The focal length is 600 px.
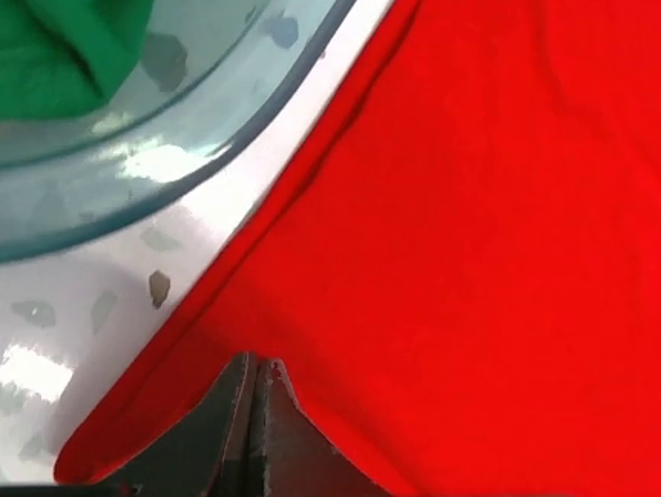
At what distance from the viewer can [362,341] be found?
0.777ft

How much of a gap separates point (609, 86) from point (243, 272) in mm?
187

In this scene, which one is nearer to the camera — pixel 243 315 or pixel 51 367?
pixel 51 367

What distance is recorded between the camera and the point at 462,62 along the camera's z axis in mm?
232

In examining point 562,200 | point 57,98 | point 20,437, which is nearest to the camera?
point 57,98

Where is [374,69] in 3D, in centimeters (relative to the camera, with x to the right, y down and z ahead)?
(1.5, -6.3, 21.5)

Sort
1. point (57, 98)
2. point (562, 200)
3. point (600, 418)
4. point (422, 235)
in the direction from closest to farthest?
point (57, 98) → point (422, 235) → point (562, 200) → point (600, 418)

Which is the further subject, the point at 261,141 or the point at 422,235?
the point at 422,235

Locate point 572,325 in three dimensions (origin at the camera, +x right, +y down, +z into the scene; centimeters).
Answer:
(11.8, 3.8, 29.8)

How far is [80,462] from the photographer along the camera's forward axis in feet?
0.622

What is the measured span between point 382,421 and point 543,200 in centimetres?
11.9

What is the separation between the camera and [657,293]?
0.326 meters

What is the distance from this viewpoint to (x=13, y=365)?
0.174m

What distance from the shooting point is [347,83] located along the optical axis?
21.0 cm

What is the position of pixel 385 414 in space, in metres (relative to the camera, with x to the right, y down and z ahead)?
(0.023, 0.070, 0.252)

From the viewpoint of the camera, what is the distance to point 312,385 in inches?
9.04

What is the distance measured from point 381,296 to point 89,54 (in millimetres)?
153

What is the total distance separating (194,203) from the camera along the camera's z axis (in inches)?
7.56

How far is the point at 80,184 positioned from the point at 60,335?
1.86 inches

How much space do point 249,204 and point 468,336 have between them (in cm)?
12.1

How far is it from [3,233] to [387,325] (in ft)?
0.471

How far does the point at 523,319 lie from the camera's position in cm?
28.0

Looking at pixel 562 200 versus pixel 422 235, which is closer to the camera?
pixel 422 235
